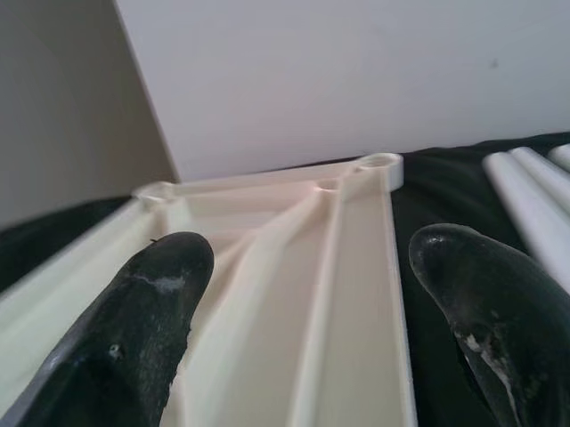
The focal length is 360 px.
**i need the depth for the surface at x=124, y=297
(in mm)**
approx. 66mm

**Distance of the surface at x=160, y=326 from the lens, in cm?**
approx. 7.0cm

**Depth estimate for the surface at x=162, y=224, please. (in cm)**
approx. 46.6cm

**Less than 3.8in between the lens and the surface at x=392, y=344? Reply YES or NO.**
NO

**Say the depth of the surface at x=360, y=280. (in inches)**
approx. 11.3in

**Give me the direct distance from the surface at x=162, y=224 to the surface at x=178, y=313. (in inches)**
approx. 16.2in

